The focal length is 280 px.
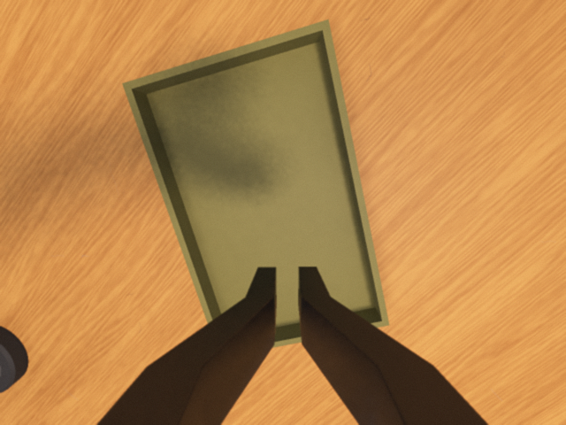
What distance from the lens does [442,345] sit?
0.319 meters

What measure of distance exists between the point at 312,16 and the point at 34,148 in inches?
12.10

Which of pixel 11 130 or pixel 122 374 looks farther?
pixel 122 374

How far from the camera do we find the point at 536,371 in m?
0.320

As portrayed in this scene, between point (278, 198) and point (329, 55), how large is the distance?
135mm

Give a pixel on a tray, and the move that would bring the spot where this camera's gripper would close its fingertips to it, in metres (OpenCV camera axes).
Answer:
(262, 173), offset (-0.023, -0.073, 0.153)

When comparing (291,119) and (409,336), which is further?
(409,336)

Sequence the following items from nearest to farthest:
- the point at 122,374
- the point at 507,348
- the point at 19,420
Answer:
the point at 507,348 < the point at 122,374 < the point at 19,420

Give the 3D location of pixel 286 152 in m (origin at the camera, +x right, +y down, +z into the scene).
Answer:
(0.004, -0.059, 0.275)

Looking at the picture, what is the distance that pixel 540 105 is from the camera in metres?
0.258

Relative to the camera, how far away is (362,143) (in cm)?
27.3

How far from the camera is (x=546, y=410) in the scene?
0.331 m

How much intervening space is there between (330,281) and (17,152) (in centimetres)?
35.6

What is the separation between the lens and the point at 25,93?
27.8 centimetres

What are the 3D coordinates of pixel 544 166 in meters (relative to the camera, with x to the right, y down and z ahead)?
(0.252, -0.045, 0.269)

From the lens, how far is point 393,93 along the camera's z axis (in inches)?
10.29

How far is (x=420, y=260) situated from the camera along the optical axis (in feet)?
0.975

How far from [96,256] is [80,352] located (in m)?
0.134
